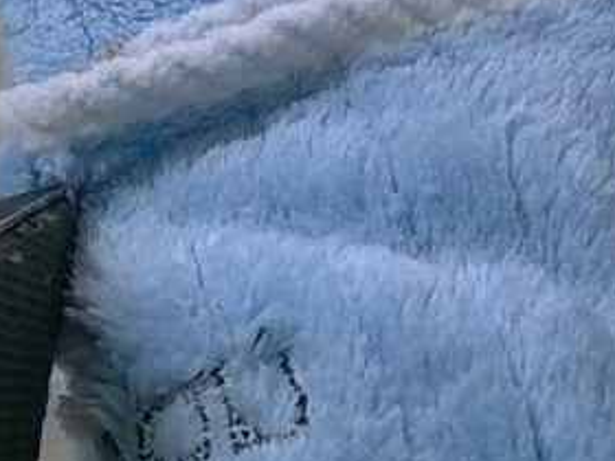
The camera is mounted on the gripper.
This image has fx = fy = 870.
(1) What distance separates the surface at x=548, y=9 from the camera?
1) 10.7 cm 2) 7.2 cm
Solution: 1
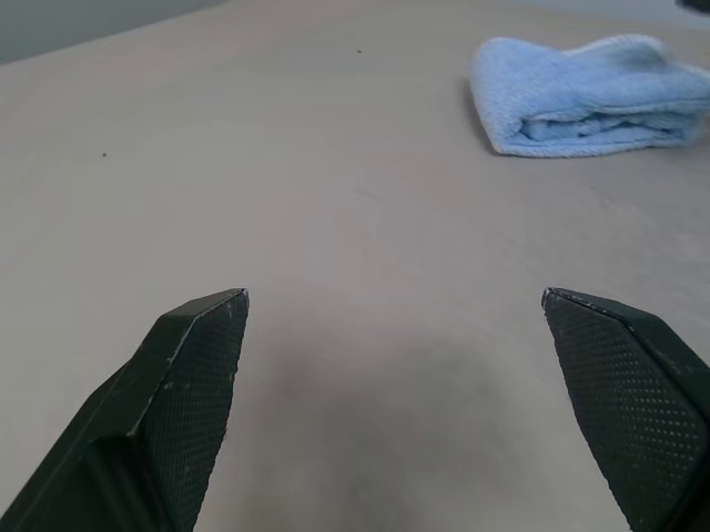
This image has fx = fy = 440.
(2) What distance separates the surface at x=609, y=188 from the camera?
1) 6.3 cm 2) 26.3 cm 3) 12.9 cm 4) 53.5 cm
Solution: 2
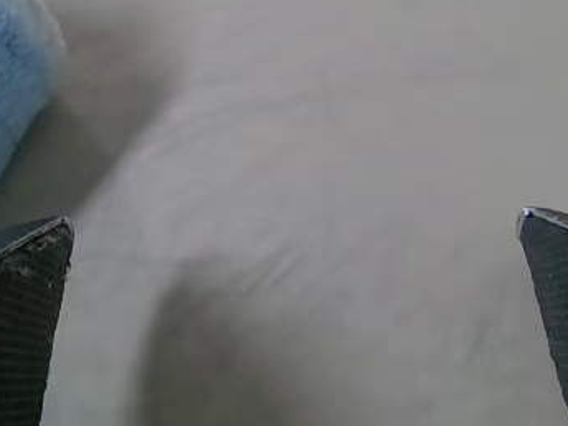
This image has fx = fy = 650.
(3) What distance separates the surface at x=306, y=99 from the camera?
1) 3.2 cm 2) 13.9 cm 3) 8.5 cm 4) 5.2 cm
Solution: 2
